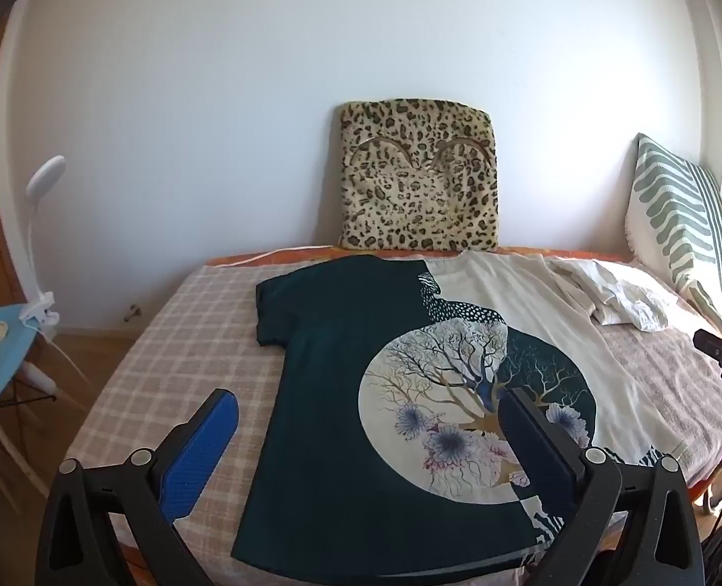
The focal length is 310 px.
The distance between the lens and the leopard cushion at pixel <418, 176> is 26.2 in.
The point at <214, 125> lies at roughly 25.7 in from the camera.
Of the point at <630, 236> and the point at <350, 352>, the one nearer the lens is the point at <350, 352>.
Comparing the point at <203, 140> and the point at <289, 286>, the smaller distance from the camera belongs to the point at <289, 286>.
